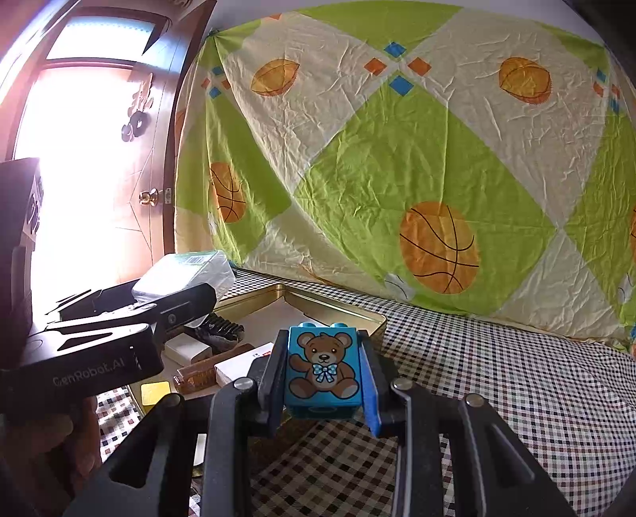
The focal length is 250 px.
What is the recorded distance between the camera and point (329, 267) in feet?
1.72

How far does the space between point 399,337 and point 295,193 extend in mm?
355

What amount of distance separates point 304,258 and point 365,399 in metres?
0.47

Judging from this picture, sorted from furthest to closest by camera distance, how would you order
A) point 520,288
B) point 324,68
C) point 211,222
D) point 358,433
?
point 211,222 > point 324,68 > point 520,288 > point 358,433

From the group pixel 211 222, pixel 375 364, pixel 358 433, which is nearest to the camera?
pixel 375 364

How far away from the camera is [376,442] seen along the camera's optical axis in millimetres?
171

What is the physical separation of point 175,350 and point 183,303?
16.5 centimetres

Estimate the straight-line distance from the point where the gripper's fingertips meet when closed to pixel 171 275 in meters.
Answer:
0.11

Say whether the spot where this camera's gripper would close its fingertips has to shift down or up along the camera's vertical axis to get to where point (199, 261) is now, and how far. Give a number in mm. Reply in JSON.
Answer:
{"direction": "up", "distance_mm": 45}

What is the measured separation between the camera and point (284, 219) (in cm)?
53.9

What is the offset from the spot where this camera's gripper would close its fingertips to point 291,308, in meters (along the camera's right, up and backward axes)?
(-0.049, -0.020, -0.267)

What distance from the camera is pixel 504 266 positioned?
33.8 cm

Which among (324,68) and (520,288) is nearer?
(520,288)

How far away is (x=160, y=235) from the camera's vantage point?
2.317ft

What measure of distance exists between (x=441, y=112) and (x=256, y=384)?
47.2 cm

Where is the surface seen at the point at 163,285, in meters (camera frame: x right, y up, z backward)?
(-0.104, -0.008, -0.137)

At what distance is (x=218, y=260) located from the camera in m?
0.15

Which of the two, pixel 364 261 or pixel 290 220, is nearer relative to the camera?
pixel 364 261

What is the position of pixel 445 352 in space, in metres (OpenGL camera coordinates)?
(0.179, -0.114, -0.306)

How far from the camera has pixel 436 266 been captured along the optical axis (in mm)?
396

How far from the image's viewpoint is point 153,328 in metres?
0.08

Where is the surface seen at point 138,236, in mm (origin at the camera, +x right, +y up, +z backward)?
(-759, 156, -799)

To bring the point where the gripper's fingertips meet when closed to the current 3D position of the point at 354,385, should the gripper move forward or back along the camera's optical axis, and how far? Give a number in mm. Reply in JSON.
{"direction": "back", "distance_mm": 39}

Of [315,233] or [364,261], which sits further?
[315,233]

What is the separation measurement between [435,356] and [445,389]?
0.07 meters

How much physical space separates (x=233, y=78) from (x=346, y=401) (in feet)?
2.45

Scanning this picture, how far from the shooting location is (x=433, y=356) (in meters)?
0.30
